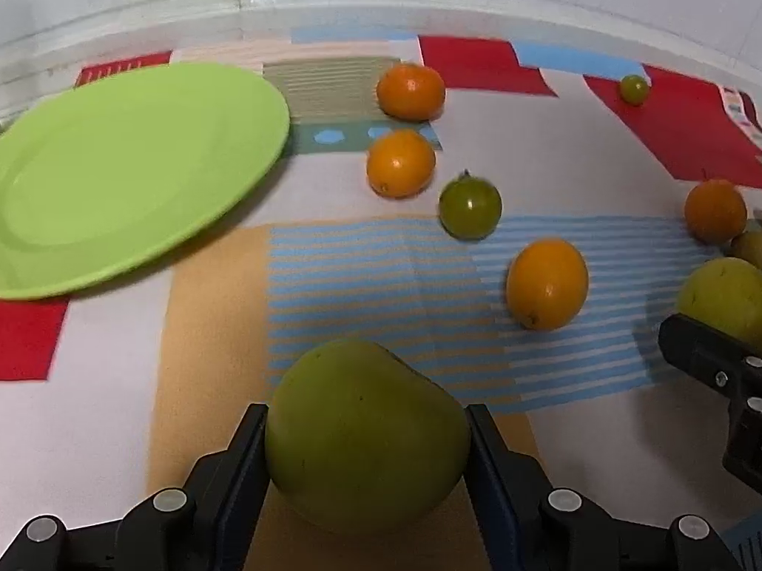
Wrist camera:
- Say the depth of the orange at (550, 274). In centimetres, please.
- The camera is 15.3 cm from the orange at (550, 274).
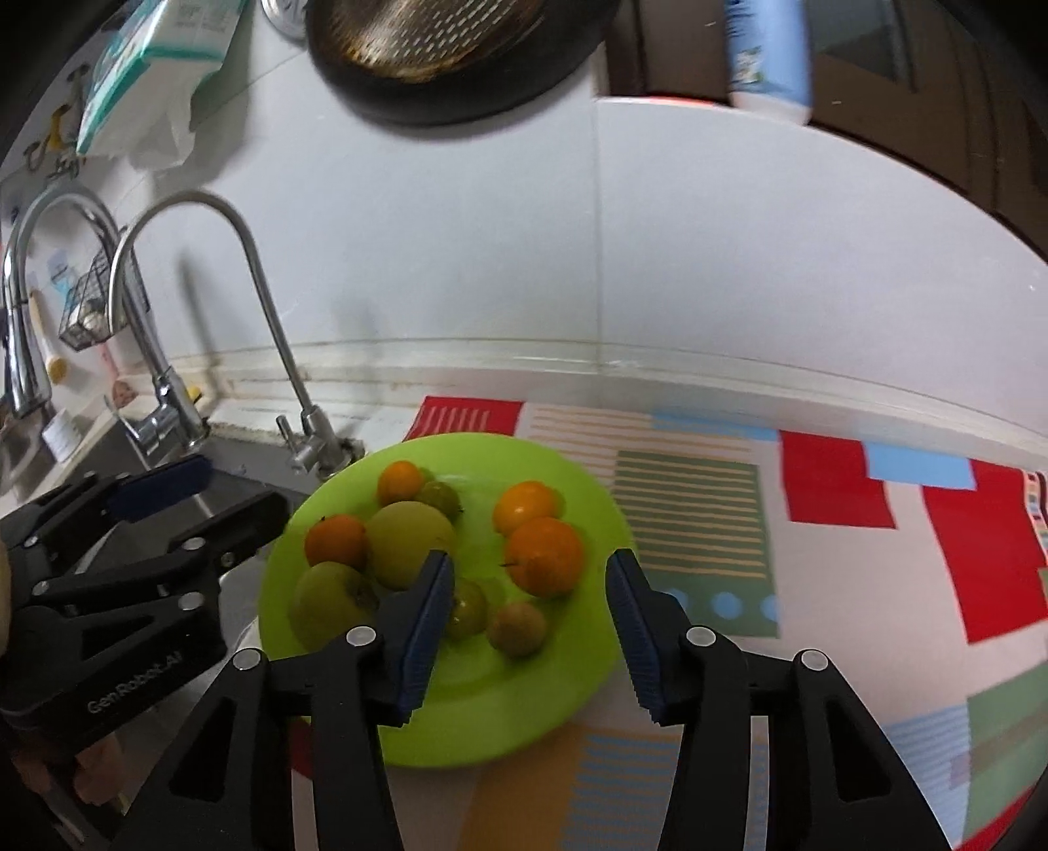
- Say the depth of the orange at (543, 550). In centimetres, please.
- The camera is 18.7 cm from the orange at (543, 550).
